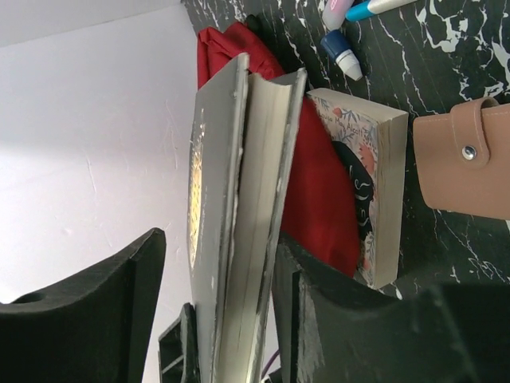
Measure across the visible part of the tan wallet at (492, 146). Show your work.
Actual size ≈ 7.7 cm
Opposite edges: (492, 98), (492, 217)
Size in pixels = 217 - 98 = 119 px
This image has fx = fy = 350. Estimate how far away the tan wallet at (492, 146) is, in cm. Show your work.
Distance from the camera = focal length × actual size / size in pixels = 350 × 7.7 / 119 = 22.6 cm
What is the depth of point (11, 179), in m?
0.73
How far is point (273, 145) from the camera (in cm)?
10.7
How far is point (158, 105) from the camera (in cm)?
80.9
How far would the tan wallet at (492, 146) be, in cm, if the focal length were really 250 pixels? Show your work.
Distance from the camera = focal length × actual size / size in pixels = 250 × 7.7 / 119 = 16.2 cm
